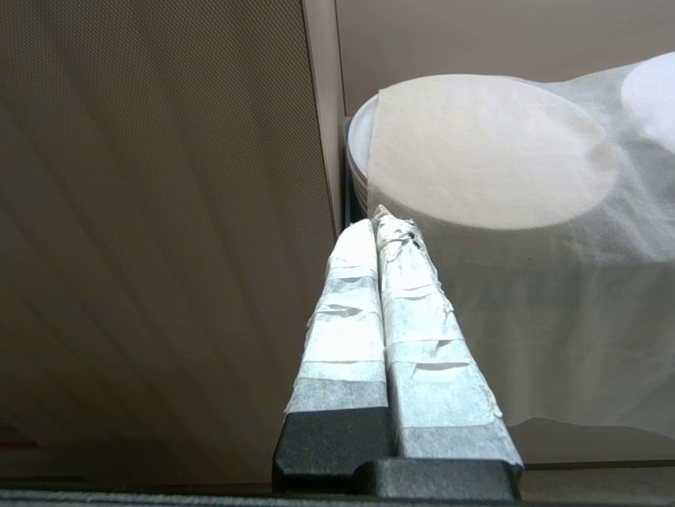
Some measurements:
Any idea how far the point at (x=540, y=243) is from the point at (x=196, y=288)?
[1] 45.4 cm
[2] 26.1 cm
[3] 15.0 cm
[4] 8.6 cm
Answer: 2
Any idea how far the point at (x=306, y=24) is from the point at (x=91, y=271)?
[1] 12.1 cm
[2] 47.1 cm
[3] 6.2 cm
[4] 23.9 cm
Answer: 4
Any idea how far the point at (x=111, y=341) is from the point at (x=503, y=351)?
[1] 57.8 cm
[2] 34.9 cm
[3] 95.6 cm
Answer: 2
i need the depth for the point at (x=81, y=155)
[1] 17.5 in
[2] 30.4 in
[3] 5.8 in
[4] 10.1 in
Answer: 4
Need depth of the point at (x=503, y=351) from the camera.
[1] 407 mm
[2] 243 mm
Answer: 1
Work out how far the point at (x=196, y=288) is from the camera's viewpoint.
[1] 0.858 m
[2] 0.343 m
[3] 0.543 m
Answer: 2
